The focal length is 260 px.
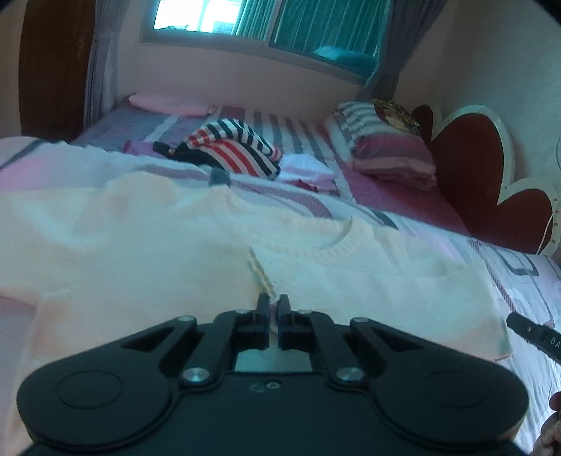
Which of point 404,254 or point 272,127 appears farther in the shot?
point 272,127

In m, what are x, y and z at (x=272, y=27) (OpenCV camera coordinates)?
(-0.009, -1.363, 1.299)

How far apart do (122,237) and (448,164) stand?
1.645m

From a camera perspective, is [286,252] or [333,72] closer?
[286,252]

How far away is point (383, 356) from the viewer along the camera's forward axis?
0.067 meters

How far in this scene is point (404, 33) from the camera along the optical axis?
47.68 inches

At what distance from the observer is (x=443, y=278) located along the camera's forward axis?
27.0 centimetres

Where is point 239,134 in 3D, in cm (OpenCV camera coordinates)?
(-10.4, -30.3, 72.7)

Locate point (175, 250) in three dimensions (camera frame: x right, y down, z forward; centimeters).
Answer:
(-7.9, 1.1, 20.0)

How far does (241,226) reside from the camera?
25.0cm

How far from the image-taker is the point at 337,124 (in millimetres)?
1461

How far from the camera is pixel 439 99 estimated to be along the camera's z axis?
1.394 m

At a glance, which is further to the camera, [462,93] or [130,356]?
[462,93]

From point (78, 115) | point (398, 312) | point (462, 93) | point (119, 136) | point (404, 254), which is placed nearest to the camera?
point (398, 312)

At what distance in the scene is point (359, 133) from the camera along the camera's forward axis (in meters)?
1.233

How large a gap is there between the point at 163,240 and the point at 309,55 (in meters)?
1.759

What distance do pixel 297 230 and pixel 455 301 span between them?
0.199m

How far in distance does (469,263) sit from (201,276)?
396 millimetres

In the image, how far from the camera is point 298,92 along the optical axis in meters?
1.561

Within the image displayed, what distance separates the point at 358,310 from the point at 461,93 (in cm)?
182.8

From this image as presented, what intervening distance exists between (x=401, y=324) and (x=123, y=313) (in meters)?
0.221

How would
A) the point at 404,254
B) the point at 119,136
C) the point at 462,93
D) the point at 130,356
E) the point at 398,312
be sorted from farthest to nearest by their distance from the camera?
the point at 462,93
the point at 119,136
the point at 404,254
the point at 398,312
the point at 130,356

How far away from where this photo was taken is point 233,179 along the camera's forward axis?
0.319 m
